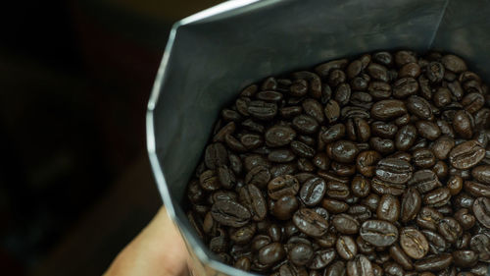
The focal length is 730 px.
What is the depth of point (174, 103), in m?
0.199
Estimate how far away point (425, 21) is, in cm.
22.7
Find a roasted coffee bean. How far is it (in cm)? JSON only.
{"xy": [230, 213], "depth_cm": 20.9}
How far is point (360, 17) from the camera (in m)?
0.220
